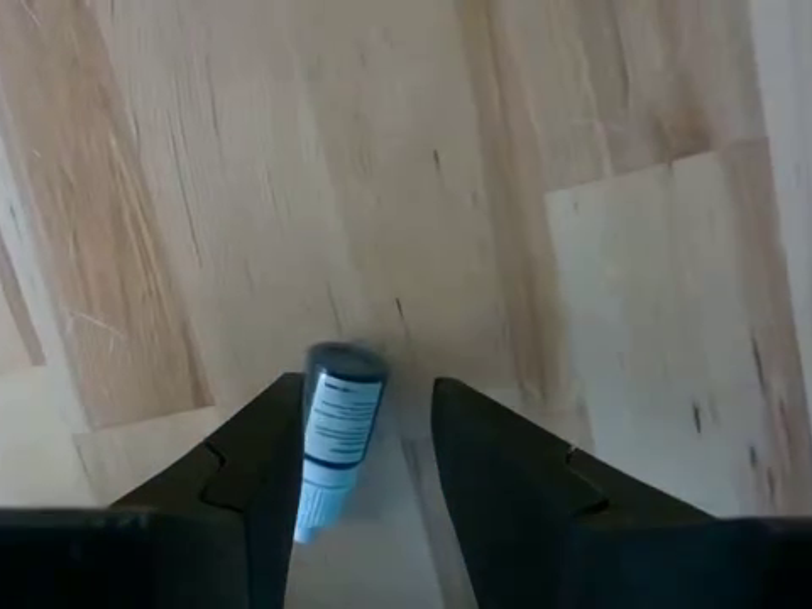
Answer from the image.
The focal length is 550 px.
For pointing straight at the small food coloring vial @ x=339, y=430, is the needed shift up or down in the camera frame? In the wrist camera image, pointing straight at the small food coloring vial @ x=339, y=430 requires the gripper to move down.
How far forward is the small food coloring vial @ x=339, y=430, measured from the fingertips along where the gripper points? In the pointing direction, the distance still to close between the jaws and the small food coloring vial @ x=339, y=430 is 0.3 in.
